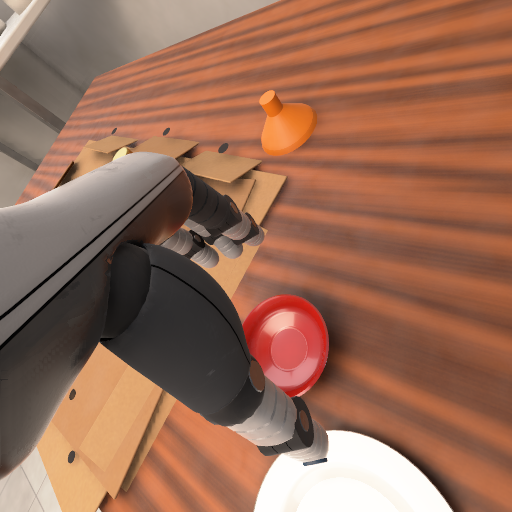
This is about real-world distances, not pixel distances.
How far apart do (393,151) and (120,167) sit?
360 millimetres

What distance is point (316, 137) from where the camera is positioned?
1.562ft

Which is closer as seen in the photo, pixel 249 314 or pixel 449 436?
pixel 449 436

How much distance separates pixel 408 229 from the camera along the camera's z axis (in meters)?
0.344

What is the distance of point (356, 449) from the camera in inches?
10.83

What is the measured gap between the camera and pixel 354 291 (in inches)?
13.69

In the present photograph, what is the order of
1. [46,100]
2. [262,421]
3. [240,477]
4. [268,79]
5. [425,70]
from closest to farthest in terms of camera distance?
[262,421], [240,477], [425,70], [268,79], [46,100]

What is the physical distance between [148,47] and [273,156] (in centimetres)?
187.8

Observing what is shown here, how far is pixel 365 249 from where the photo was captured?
1.184ft

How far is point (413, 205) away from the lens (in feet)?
1.154

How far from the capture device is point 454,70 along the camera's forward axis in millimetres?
395

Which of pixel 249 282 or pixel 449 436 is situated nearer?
pixel 449 436

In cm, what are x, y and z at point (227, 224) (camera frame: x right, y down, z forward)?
(-2.0, -2.2, 22.3)

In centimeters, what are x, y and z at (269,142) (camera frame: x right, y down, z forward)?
(2.1, -17.8, 50.5)

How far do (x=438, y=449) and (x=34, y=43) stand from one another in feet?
10.509

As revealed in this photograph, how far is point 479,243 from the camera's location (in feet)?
0.989

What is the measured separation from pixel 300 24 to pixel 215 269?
1.719 feet

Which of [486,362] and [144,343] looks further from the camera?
[486,362]

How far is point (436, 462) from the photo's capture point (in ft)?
0.833

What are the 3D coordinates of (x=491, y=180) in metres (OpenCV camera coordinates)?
(0.233, -0.075, 0.319)

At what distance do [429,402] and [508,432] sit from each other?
5.3 centimetres

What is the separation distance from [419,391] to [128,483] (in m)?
0.366

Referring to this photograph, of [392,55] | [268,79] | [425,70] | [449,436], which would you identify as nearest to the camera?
[449,436]
